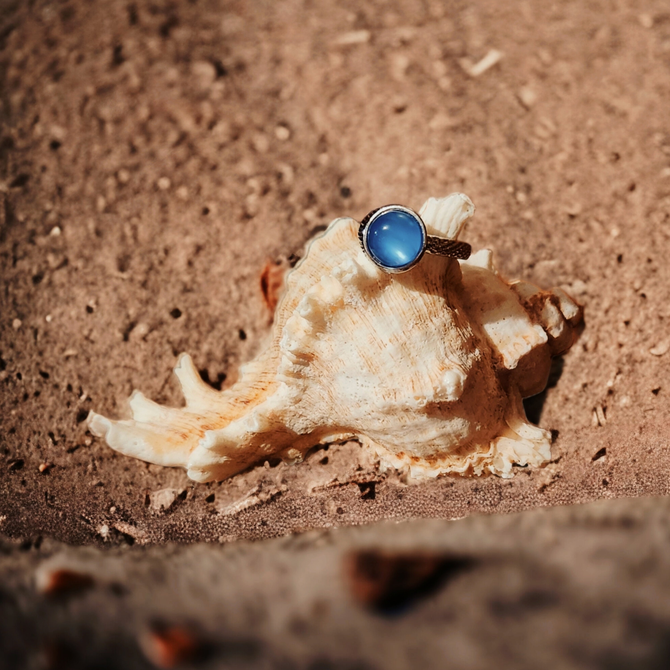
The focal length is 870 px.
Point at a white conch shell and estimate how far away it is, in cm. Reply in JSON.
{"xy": [373, 367], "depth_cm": 17.0}
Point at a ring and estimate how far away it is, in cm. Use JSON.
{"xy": [403, 240], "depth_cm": 16.6}
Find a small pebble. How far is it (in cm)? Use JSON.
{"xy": [63, 581], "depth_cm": 13.5}
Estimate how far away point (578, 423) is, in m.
0.194
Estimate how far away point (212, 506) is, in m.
0.194
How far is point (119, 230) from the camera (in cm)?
22.0
